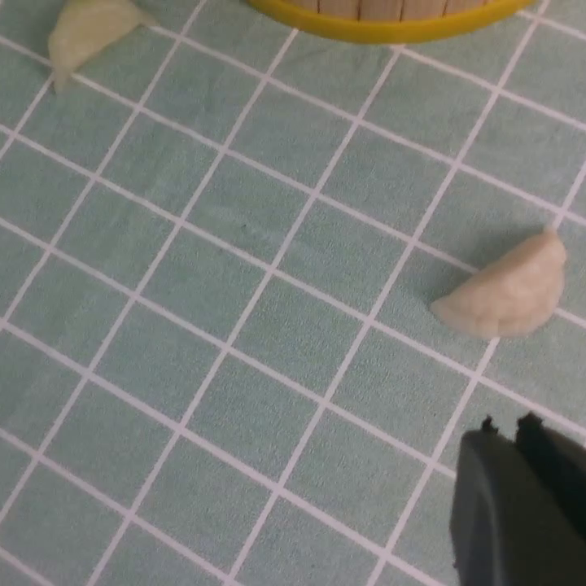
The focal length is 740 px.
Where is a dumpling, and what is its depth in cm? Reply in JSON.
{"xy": [502, 303], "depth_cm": 28.6}
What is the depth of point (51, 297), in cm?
33.0
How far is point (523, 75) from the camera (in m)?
0.328
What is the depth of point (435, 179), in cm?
32.2
